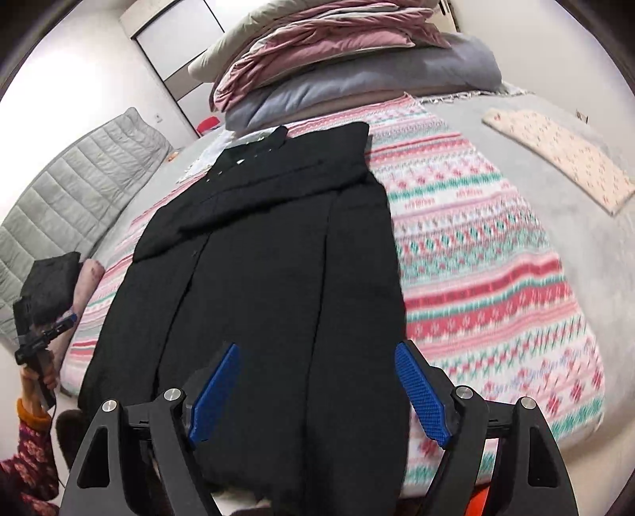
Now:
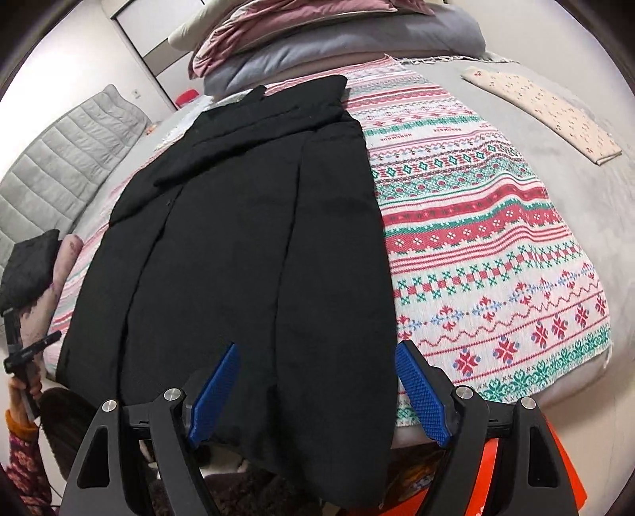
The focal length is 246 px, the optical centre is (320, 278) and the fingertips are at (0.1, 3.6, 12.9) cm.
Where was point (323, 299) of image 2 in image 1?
[348, 386]
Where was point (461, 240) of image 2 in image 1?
[474, 326]
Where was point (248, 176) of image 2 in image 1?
[274, 241]
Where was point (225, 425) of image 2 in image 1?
[259, 480]
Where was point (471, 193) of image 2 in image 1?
[488, 274]
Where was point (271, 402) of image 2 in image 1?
[301, 464]
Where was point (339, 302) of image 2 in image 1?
[362, 388]
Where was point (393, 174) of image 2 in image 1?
[416, 250]
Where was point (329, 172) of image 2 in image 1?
[355, 250]
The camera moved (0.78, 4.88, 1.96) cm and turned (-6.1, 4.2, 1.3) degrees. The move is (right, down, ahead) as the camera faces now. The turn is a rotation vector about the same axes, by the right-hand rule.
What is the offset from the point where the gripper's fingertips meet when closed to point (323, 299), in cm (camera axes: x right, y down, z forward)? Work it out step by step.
In image 1: (348, 386)
Lens distortion: too large to triangulate
Depth by eye: about 17.0 cm
Right of the camera = (x - centre x) * depth / focal length = (323 - 320) * 17.0 / 246 = 0.2 cm
Down from the camera = (y - centre y) * depth / focal length = (299 - 278) * 17.0 / 246 = 1.5 cm
Offset = (right, down, depth) - fingertips = (0.2, 1.5, 17.0) - (0.1, 3.6, 12.9) = (0.1, -2.1, 4.1) cm
Would closing now pinch that exact spot? no
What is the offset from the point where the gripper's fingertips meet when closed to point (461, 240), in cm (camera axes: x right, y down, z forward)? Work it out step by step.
In image 1: (474, 326)
Lens distortion: too large to triangulate
Depth by eye: about 17.1 cm
Right of the camera: about 11.2 cm
Down from the camera: about -3.0 cm
Offset = (right, down, depth) - fingertips = (11.2, -3.0, 17.1) - (0.1, 3.6, 12.9) = (11.1, -6.6, 4.2) cm
Would closing now pinch that exact spot? no
